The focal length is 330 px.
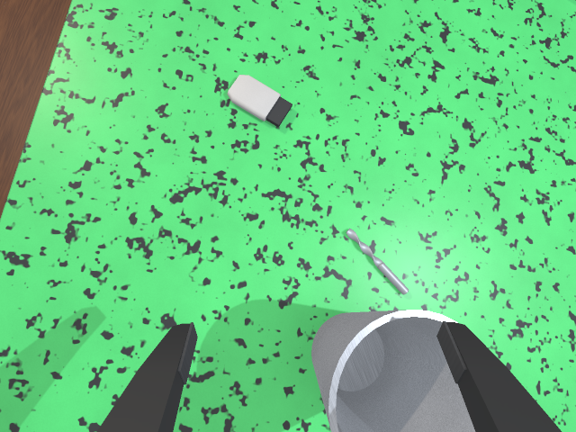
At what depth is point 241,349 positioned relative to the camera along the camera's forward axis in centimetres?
22.5

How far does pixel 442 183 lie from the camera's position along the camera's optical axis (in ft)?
0.869

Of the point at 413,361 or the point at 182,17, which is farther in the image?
the point at 182,17

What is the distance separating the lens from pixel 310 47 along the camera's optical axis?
27.2cm

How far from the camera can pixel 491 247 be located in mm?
260

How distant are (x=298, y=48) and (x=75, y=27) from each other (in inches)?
6.67

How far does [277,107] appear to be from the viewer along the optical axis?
253mm

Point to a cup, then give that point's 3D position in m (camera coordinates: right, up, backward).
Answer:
(387, 373), at (0.066, -0.105, -0.222)

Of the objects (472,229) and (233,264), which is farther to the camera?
(472,229)

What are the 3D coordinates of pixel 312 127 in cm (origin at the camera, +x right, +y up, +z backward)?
(1.9, 6.9, -26.0)

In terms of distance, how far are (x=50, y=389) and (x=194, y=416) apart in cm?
9.0

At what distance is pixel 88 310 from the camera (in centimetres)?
21.8

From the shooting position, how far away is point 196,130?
0.814ft

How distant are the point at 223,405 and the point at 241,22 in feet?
0.932

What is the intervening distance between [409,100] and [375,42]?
0.057 metres

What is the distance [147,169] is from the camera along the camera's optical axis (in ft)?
0.783

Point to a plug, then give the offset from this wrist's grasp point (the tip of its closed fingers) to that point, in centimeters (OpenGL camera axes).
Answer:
(259, 100), offset (-3.3, 13.1, -12.1)

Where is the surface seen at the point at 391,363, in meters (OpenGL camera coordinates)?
(0.069, -0.098, -0.222)
